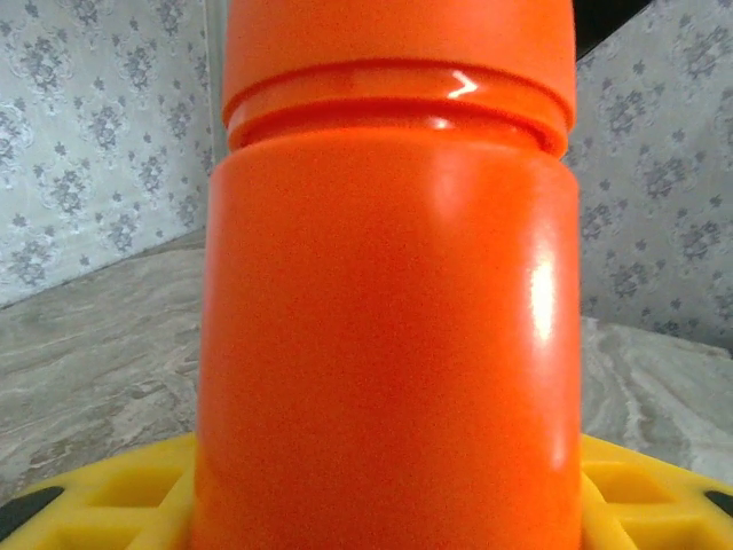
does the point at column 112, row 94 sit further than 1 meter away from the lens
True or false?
False.

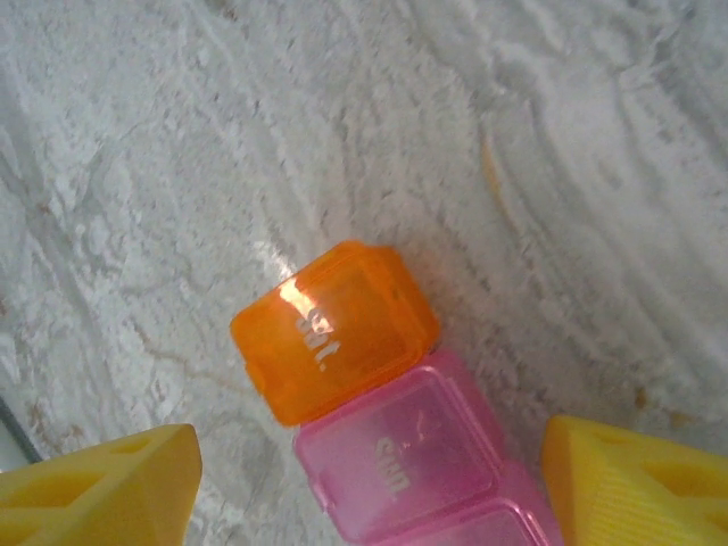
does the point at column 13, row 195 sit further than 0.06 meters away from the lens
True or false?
True.

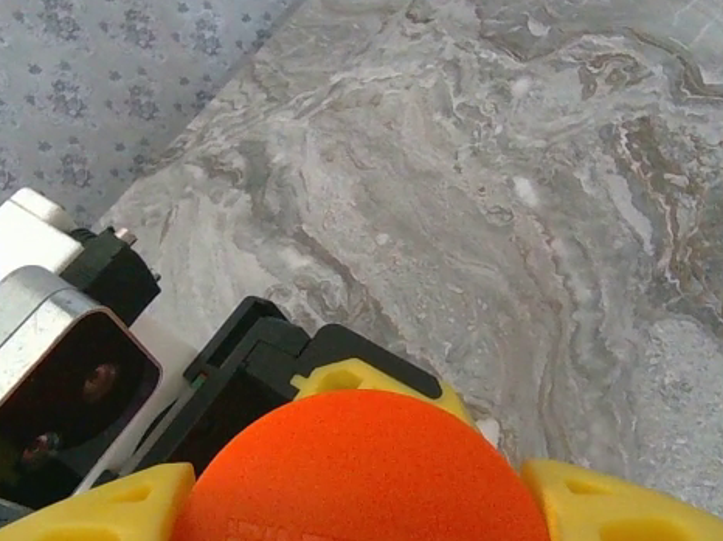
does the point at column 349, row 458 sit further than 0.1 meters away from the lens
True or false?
False.

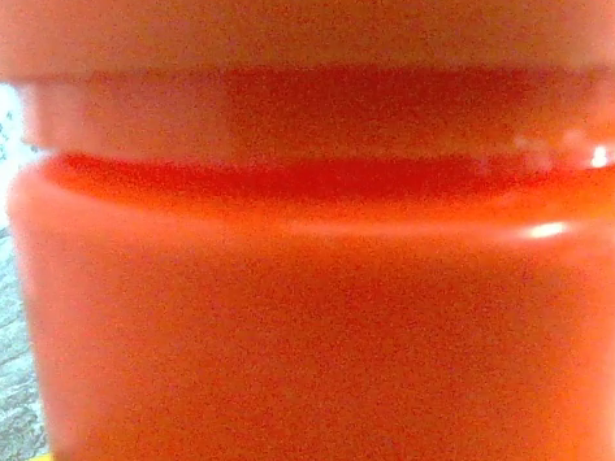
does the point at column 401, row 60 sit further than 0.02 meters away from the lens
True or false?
True.

